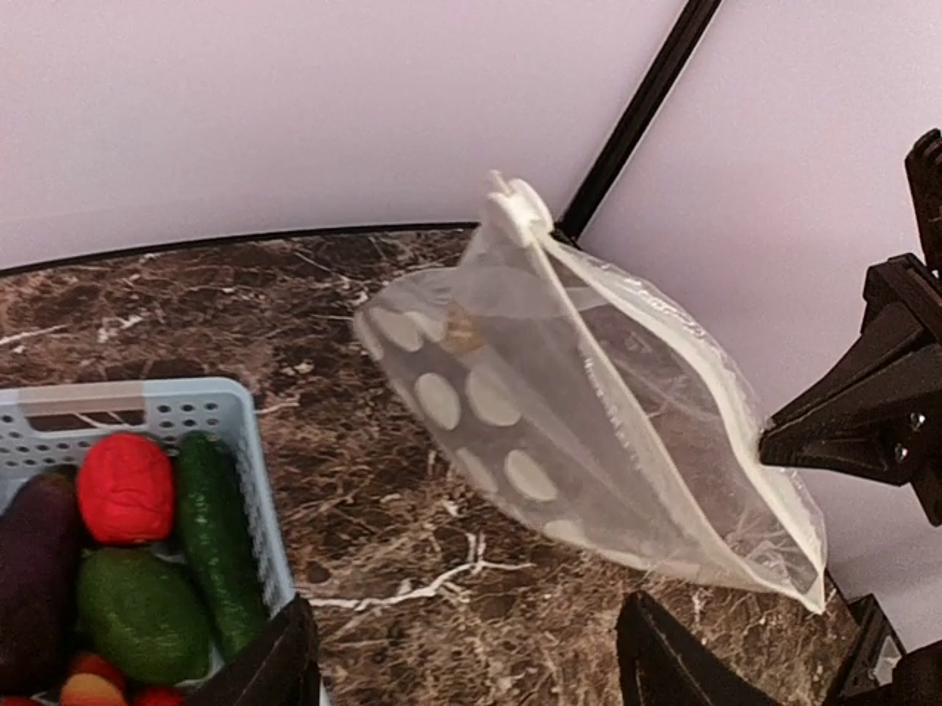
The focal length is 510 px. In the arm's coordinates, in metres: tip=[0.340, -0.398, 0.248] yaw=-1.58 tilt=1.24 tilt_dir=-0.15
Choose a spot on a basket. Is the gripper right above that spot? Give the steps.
Basket: at (50, 425)
Where the gripper would land: (323, 703)
Offset right in the image: about -0.197 m
Offset up in the image: about 0.108 m
Image right, in the arm's axes = (cos(yaw), sin(yaw)) = (cos(-1.58), sin(-1.58)) = (-0.009, -1.000)
Image up, in the arm's axes = (-sin(yaw), cos(yaw)) = (1.000, -0.009)
Move = offset right * image right + offset up * image up = -0.197 * (-0.009, -1.000) + 0.108 * (1.000, -0.009) = (0.110, 0.196) m
New position = tip + move = (0.340, -0.398) + (0.110, 0.196) = (0.450, -0.202) m
Distance to move = sqrt(0.110^2 + 0.196^2) = 0.225 m
Lined up (within 0.02 m)? 0.225 >= 0.02, so no
